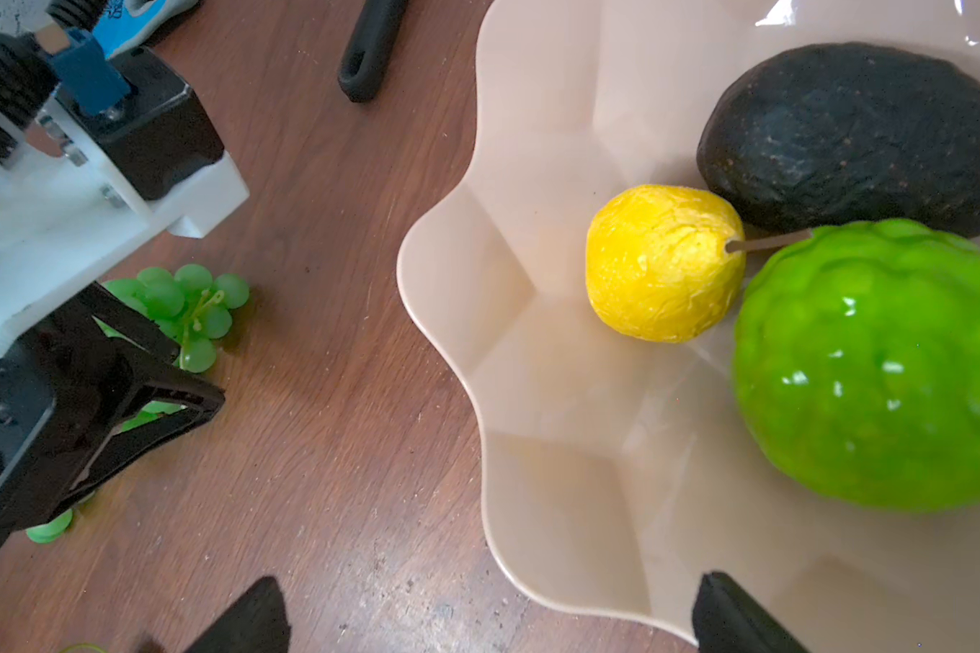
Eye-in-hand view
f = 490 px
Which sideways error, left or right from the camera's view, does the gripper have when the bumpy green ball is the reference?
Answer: left
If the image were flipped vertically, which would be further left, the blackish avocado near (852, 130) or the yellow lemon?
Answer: the yellow lemon
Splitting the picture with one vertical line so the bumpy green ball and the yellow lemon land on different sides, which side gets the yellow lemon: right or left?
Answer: left
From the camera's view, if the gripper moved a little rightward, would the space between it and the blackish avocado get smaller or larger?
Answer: smaller
